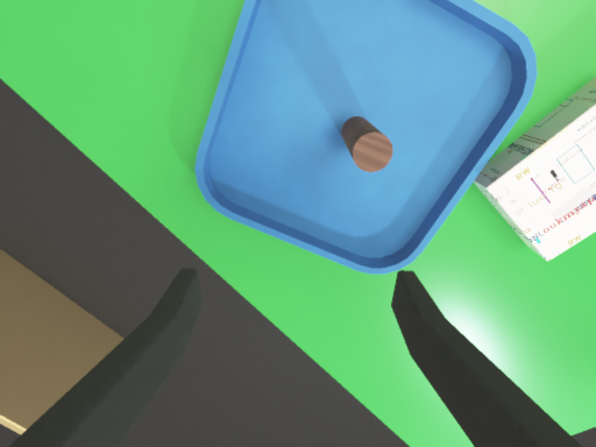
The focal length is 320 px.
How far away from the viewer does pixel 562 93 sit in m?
0.265

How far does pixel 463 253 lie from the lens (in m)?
0.331

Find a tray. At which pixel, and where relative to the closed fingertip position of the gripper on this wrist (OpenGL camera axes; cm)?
(381,76), offset (6.8, 14.3, -14.4)

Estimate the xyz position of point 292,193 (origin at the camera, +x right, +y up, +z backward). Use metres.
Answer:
(-0.005, 0.028, -0.306)

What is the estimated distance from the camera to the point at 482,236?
0.323m

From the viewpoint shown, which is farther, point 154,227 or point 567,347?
point 154,227

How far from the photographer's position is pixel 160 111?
281mm

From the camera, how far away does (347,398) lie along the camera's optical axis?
1.650m

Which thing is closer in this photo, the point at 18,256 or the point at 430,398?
the point at 430,398

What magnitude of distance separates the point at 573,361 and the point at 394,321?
0.230m

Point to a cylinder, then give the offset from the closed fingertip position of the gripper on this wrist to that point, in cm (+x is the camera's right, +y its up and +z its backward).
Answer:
(367, 144), offset (4.4, 7.4, -8.7)

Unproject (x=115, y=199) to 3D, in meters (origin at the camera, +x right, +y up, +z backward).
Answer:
(-0.690, 0.090, -1.215)

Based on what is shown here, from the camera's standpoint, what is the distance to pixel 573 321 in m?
0.365

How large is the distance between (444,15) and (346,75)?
82mm

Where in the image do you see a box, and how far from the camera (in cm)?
(550, 177), 26.2 cm

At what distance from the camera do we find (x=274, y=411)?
1.711m

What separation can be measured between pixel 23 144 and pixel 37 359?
2.581 feet

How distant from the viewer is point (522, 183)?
26.4 cm

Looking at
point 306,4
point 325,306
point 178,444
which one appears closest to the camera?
point 306,4

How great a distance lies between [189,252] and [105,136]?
106.4cm
